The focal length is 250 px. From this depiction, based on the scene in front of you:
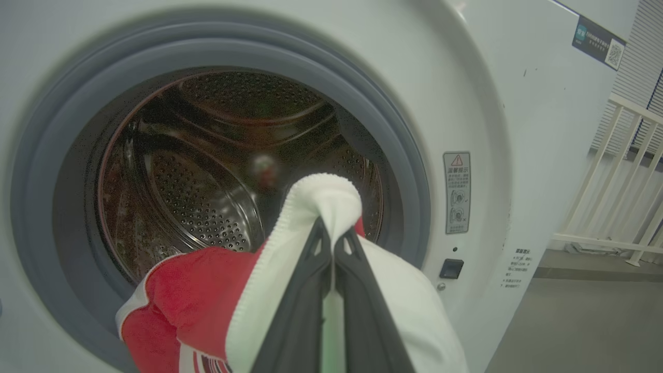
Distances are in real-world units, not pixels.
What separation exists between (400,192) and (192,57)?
17.3 centimetres

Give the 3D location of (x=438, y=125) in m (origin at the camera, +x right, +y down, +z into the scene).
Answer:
(0.084, -0.044, 0.195)

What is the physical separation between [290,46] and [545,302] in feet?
4.54

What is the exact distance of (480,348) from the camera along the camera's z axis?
267 millimetres

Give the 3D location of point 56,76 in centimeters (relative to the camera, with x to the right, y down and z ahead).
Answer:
(-15.4, -5.9, 13.2)

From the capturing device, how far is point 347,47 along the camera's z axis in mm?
162

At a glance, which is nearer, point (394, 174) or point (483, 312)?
point (394, 174)

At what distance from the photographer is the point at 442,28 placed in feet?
0.54

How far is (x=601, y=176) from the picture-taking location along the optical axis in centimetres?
126.2

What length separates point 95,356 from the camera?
193 mm

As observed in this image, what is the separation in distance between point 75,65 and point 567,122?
351mm

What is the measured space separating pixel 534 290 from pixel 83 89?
1.50m

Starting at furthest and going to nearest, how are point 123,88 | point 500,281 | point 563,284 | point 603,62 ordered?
point 563,284, point 500,281, point 603,62, point 123,88

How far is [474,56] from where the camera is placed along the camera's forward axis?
0.17 metres

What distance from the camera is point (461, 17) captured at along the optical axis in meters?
0.16

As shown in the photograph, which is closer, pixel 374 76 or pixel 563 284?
pixel 374 76

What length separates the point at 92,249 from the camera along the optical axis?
0.22 metres

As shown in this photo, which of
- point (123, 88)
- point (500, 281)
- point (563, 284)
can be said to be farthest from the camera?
point (563, 284)

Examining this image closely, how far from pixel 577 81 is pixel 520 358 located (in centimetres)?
90.0

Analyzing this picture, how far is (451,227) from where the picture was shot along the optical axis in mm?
230

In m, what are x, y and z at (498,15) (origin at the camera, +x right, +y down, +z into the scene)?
(0.115, -0.114, 0.166)

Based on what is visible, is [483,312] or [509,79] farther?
[483,312]

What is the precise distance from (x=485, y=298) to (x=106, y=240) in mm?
381
